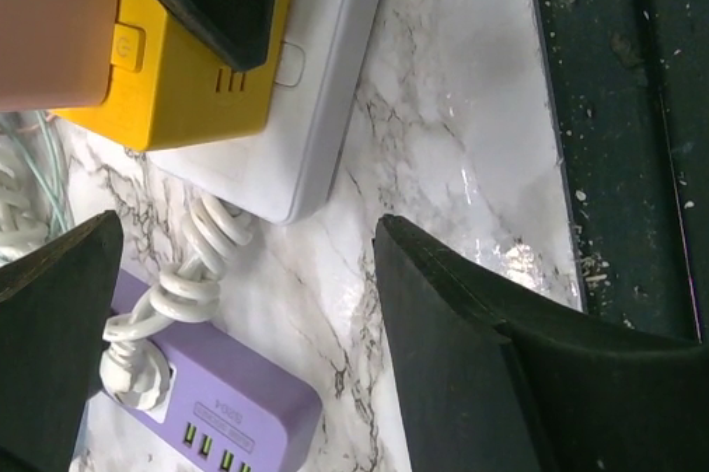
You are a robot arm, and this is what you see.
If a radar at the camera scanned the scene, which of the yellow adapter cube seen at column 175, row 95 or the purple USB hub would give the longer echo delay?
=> the purple USB hub
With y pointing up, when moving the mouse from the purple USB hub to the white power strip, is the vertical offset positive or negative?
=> positive
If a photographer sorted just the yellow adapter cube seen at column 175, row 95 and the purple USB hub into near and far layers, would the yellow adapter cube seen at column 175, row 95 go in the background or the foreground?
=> the foreground
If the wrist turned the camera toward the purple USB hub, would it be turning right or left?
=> left
